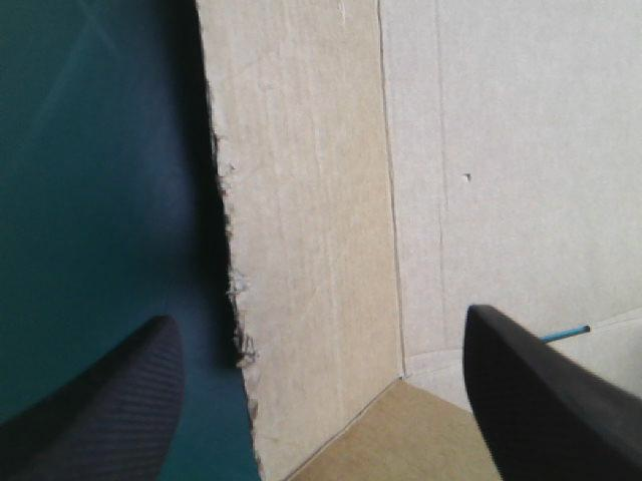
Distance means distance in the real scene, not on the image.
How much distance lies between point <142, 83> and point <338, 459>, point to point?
16.1 cm or so.
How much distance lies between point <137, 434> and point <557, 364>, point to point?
7.8 cm or so.
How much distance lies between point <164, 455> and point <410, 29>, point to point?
20.0 cm or so.
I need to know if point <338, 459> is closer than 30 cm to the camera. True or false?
true
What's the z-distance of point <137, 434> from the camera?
It's 9.4 cm away.
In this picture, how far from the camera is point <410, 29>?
It's 23.1 cm away.
